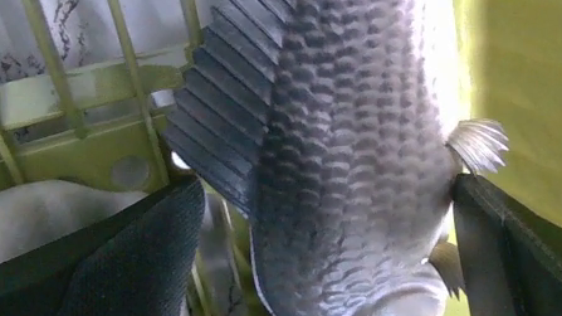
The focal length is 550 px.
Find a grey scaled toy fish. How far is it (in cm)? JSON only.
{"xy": [318, 130], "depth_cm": 12.0}
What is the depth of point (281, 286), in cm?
13.2
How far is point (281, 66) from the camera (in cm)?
11.8
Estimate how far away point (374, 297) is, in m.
0.14
